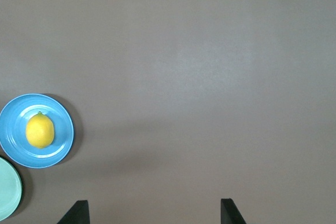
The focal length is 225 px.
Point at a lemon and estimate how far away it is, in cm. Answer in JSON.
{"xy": [40, 129], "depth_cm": 54.5}
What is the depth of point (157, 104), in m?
0.601
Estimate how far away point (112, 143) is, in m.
0.611
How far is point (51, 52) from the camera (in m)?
0.582
